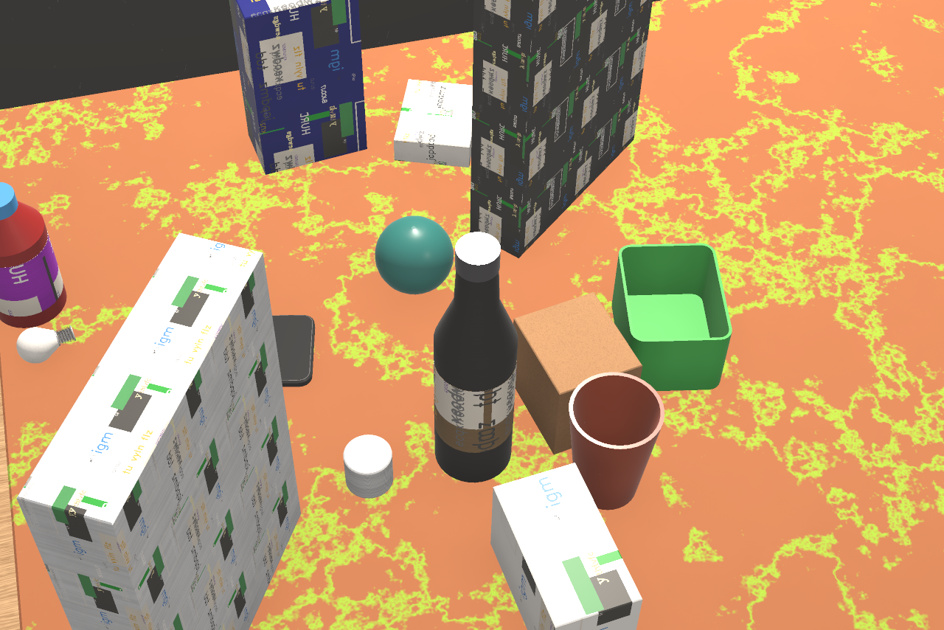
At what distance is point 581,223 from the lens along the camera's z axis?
1.264 m

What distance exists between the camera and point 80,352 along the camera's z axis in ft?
3.806

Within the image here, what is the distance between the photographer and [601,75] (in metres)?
1.197

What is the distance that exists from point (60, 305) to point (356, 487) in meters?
0.319

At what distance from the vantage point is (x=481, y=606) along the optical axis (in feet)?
3.323

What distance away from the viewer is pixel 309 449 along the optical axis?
110.0 cm

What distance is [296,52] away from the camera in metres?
1.208

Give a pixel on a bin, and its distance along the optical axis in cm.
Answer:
[673,309], 119.5 cm

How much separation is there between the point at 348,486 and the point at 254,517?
0.136 m

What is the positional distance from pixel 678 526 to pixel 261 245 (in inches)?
17.55

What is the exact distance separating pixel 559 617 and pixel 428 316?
0.346m

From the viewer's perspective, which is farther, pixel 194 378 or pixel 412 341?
pixel 412 341

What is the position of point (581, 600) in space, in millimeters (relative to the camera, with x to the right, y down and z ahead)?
(73, 189, 930)

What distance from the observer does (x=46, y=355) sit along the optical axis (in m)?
1.139

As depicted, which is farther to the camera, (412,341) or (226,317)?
(412,341)

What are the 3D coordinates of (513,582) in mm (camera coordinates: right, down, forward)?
(30, 191, 1003)

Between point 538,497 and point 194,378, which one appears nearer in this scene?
point 194,378

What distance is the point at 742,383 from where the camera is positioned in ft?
3.767
